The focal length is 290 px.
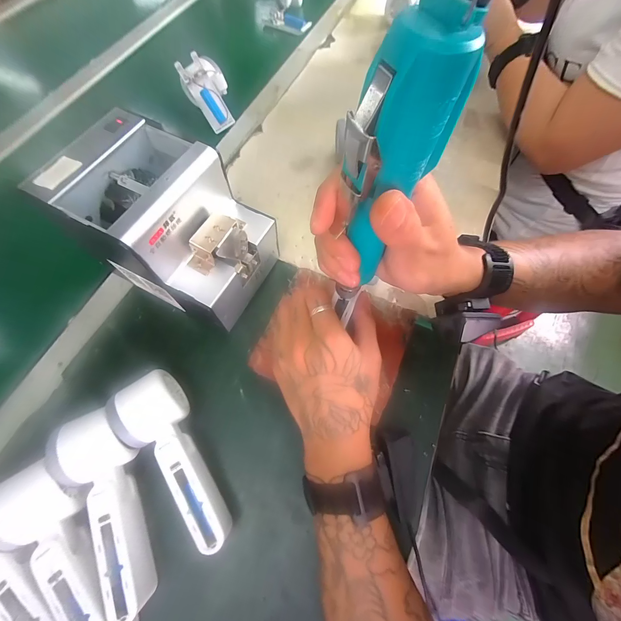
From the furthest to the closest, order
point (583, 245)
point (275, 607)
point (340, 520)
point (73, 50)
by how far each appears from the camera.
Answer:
point (73, 50) > point (583, 245) > point (275, 607) > point (340, 520)

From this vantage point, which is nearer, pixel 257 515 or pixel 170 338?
pixel 257 515

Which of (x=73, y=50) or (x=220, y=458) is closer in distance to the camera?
(x=220, y=458)

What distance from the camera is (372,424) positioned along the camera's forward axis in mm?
276

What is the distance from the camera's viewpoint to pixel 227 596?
0.257 m

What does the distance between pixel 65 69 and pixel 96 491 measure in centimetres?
150.7

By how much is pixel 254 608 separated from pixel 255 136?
0.594 meters

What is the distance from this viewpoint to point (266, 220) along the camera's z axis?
31.9cm

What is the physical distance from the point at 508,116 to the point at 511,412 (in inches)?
18.94

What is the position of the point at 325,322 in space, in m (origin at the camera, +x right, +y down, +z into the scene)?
(0.013, 0.010, 0.234)

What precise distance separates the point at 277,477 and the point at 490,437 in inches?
11.59

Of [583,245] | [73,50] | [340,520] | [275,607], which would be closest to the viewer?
[340,520]

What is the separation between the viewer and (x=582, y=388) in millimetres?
404

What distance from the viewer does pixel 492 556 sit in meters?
0.354

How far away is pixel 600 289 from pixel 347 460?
0.297 m

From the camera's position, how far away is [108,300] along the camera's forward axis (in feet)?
1.181

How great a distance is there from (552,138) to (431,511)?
0.529 m

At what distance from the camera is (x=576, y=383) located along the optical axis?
413mm

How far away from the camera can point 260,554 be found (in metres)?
0.268

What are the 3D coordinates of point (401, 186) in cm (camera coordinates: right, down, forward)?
(4.6, -6.3, 14.6)

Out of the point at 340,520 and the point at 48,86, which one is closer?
the point at 340,520

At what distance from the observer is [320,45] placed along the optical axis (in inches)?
23.23

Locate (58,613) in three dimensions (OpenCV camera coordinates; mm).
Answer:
(-192, 231, 219)
